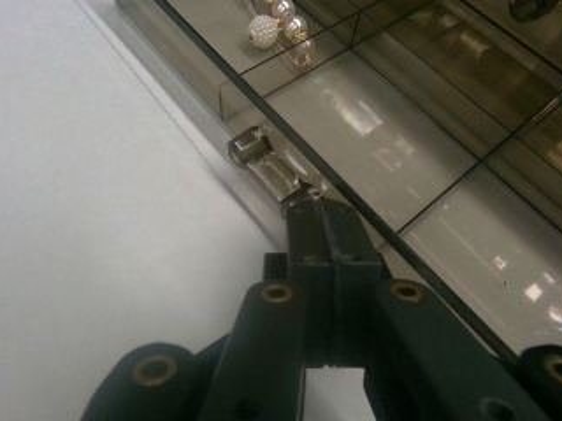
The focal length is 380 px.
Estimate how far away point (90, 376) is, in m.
0.098
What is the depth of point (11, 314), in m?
0.103
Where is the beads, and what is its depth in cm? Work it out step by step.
Location: (274, 23)
Edges: (250, 24), (277, 38)
Size in pixels = sqrt((277 - 250)^2 + (38 - 24)^2) = 30 px
Real size: about 1.2 cm
Distance from the camera = focal length * real size / size in pixels = 380 * 1.2 / 30 = 15.2 cm
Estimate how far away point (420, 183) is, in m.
0.137
